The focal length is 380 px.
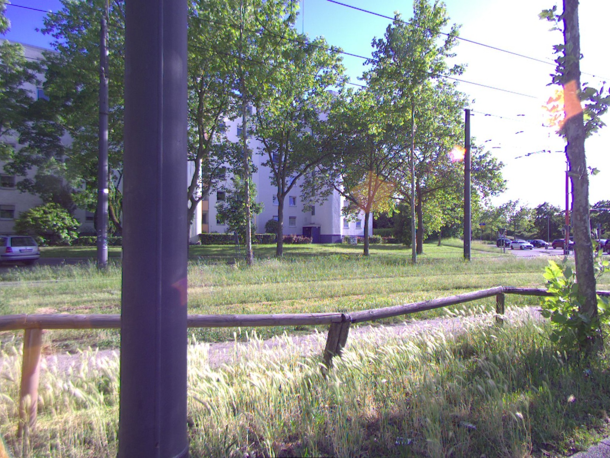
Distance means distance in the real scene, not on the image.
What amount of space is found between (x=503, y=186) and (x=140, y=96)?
3522 cm

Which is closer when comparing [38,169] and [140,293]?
[140,293]

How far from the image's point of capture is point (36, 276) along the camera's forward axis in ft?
37.3

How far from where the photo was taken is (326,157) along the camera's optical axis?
102 ft

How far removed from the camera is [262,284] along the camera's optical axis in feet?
31.8

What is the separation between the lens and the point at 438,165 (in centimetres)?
3309

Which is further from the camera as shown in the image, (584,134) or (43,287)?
(43,287)

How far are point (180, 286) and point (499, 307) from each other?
7.35m

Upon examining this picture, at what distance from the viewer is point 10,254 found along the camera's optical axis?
17.3 meters

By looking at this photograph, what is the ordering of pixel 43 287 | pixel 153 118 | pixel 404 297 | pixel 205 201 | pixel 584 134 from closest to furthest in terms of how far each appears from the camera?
pixel 153 118
pixel 584 134
pixel 404 297
pixel 43 287
pixel 205 201

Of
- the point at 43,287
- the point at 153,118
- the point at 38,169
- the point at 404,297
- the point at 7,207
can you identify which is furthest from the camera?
the point at 7,207

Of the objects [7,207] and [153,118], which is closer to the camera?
[153,118]

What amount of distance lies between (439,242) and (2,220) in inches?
2044

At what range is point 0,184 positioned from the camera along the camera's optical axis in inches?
1361

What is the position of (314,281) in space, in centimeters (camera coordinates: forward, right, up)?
(1106, 27, -150)

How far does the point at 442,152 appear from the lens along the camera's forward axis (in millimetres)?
27199

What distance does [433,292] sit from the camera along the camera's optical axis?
8936mm

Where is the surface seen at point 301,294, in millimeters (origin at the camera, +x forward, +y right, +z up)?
(8727, -80, -1459)

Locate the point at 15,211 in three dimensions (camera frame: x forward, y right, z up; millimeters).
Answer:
(35042, -27173, 1533)

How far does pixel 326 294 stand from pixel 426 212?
34802mm

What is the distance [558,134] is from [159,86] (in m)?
4.67

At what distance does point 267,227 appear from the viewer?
4821cm

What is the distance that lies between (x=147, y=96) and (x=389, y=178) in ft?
121
